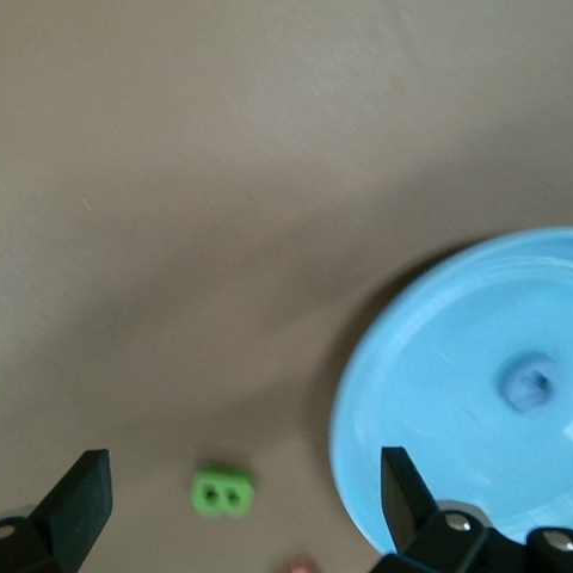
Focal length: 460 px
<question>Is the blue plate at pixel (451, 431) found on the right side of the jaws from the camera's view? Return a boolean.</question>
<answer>True</answer>
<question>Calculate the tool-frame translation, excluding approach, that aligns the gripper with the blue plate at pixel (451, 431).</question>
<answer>Right: 0.106 m and down: 0.026 m</answer>
